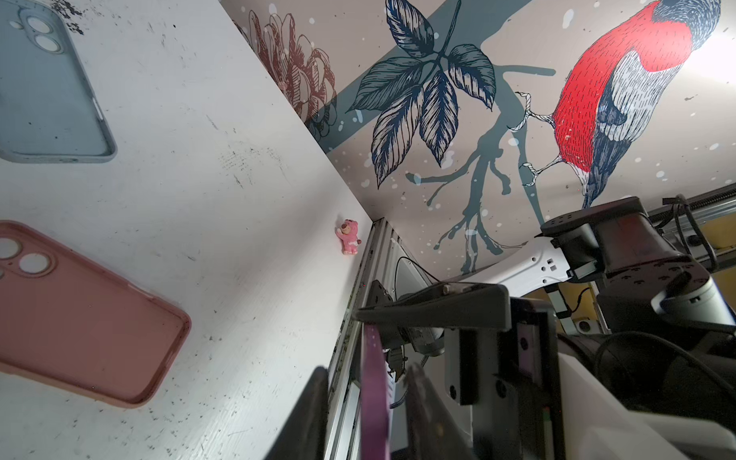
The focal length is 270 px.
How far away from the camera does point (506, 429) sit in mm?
138

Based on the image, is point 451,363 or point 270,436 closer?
point 451,363

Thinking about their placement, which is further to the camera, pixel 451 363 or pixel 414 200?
pixel 414 200

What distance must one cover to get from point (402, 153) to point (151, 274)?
51.0 centimetres

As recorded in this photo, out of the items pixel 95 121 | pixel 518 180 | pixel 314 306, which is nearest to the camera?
pixel 95 121

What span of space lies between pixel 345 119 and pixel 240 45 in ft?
0.779

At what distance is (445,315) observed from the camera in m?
0.139

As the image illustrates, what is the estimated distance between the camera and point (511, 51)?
1.553 ft

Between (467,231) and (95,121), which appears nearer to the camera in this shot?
(95,121)

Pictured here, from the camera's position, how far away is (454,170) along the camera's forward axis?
0.620 metres

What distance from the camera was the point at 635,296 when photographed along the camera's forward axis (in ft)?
0.628

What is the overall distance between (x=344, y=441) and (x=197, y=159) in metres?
0.392

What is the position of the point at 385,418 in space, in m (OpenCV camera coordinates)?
(0.005, 0.046, 0.073)

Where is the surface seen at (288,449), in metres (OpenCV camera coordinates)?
(-0.018, 0.046, 0.062)

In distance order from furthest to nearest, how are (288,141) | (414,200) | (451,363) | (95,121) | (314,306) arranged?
(414,200)
(288,141)
(314,306)
(95,121)
(451,363)

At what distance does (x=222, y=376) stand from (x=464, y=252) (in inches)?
24.93

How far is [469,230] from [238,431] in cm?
61.4

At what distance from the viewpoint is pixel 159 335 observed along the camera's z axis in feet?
0.795

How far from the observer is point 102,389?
203 millimetres

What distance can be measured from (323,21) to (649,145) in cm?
67.0

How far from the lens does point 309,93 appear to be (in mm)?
599

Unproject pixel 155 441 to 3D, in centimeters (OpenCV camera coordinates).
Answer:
(-16.8, 15.6, 21.8)

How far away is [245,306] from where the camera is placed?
0.320m
